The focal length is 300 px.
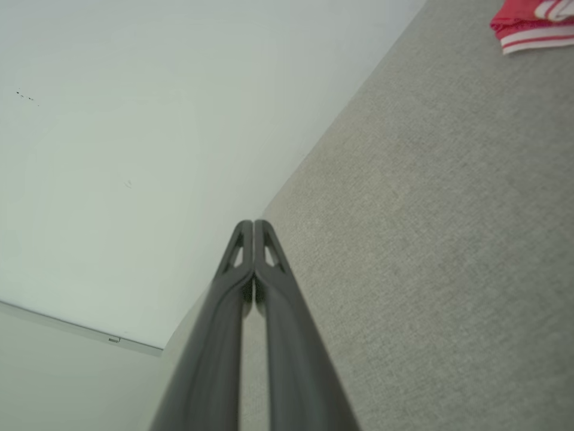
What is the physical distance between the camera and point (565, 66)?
0.177m

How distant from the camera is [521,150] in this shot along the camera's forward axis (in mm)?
178

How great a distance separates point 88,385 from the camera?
0.892m

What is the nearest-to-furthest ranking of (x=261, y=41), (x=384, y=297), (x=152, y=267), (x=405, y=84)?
(x=384, y=297) → (x=405, y=84) → (x=261, y=41) → (x=152, y=267)

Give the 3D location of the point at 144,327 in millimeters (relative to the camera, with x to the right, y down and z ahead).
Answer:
(-489, 384, 954)

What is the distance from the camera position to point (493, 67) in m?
0.218

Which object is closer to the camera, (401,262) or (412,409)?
(412,409)

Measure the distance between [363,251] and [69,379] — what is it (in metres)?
1.117

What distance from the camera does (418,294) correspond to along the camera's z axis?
0.631 feet

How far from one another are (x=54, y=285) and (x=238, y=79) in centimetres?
80.6

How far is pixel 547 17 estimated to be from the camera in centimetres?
19.8

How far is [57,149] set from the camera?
22.29 inches

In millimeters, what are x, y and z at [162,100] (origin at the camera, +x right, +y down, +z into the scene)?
(-243, -225, 546)

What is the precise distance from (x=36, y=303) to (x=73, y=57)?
792 millimetres

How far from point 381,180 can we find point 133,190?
58.7 centimetres

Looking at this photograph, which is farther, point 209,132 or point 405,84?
point 209,132

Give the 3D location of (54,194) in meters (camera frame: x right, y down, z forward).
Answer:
(-0.552, -0.051, 0.628)

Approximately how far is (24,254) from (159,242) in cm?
39.0

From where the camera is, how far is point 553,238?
0.492 feet

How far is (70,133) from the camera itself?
55.1cm

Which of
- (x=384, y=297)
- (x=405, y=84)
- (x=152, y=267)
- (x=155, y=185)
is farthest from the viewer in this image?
(x=152, y=267)

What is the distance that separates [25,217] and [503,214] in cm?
91.2

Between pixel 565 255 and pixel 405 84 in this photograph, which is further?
pixel 405 84
